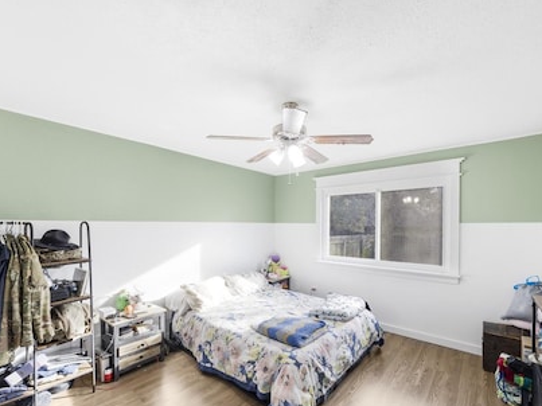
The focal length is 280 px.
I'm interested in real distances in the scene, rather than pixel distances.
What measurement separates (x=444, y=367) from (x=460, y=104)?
248 cm

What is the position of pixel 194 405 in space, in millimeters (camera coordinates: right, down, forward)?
(-609, 1664, 2141)

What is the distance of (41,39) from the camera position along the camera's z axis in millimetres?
1617

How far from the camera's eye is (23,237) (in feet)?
7.20

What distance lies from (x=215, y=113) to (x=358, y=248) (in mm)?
2710

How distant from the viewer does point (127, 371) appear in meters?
2.66

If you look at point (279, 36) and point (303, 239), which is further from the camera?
point (303, 239)

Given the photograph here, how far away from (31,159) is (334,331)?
3134 millimetres

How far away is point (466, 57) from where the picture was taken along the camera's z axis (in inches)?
61.3

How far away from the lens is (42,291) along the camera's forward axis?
2098mm

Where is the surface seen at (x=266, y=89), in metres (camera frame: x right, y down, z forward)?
(-0.01, -0.76, 1.99)

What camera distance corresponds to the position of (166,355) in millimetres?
2976

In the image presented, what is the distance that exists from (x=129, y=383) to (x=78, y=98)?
8.09 feet

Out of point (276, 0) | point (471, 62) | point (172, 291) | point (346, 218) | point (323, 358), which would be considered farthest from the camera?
point (346, 218)

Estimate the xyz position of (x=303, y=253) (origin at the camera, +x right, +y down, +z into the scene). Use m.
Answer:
(0.57, 0.87, 4.45)

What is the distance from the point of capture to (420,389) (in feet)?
7.27

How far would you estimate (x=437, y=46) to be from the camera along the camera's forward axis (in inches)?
58.2

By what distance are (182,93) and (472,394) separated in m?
3.38

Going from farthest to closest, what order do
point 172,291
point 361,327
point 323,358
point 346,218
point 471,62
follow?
1. point 346,218
2. point 172,291
3. point 361,327
4. point 323,358
5. point 471,62

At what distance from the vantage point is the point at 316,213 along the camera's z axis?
4288mm

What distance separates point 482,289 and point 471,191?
111 centimetres

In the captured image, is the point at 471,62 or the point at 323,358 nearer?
the point at 471,62
